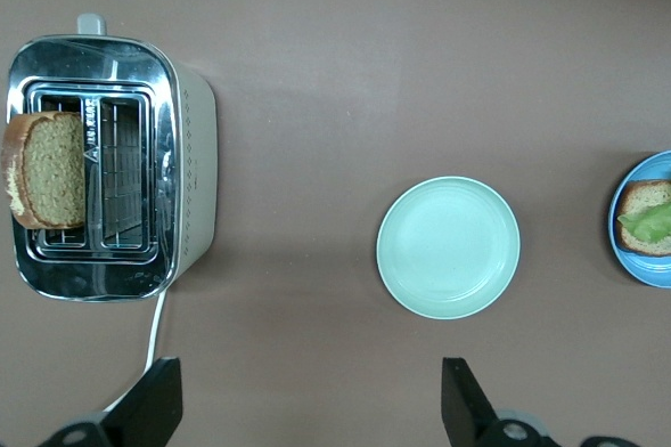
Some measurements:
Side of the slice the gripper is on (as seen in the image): right
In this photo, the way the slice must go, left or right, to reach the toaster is right.
